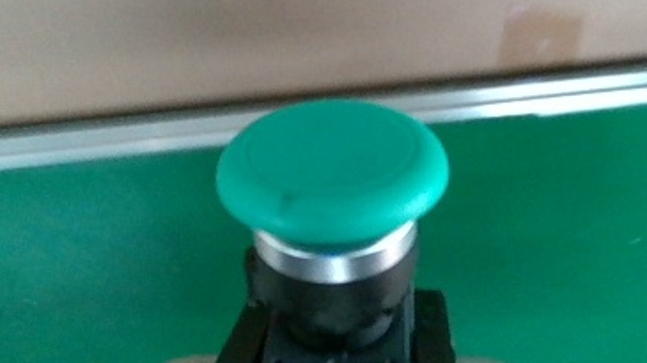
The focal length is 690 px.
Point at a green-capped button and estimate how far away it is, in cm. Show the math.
Location: (323, 174)
Endpoints: (217, 187), (445, 159)
Span in pixels = √((445 - 217)² + (187 - 159)²) = 230 px
True span ≈ 3.9 cm
Distance = focal length × true span / span in pixels = 690 × 3.9 / 230 = 11.7 cm
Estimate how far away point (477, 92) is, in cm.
19.8
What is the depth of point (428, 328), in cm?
13.9
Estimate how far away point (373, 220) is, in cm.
10.8
